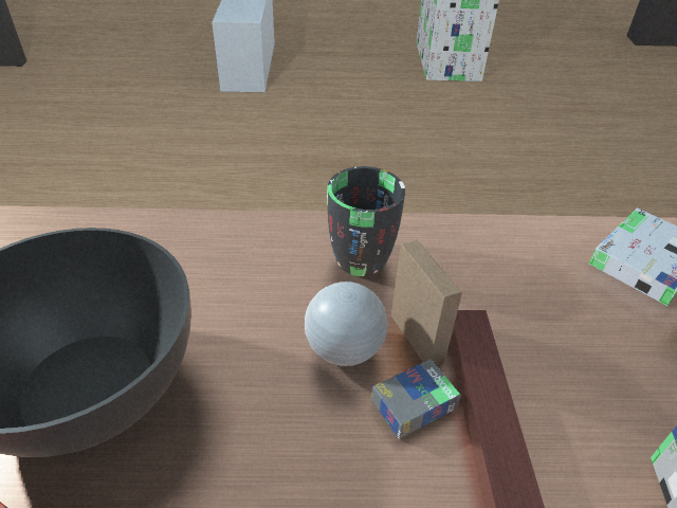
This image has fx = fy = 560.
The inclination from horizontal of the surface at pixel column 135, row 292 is 60°.
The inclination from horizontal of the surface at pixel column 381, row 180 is 90°.
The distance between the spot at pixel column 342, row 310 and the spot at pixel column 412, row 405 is 3.4 inches.
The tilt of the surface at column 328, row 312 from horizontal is 36°.
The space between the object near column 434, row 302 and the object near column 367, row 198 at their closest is 1.7 inches.
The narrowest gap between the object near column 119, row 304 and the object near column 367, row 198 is 5.6 inches.
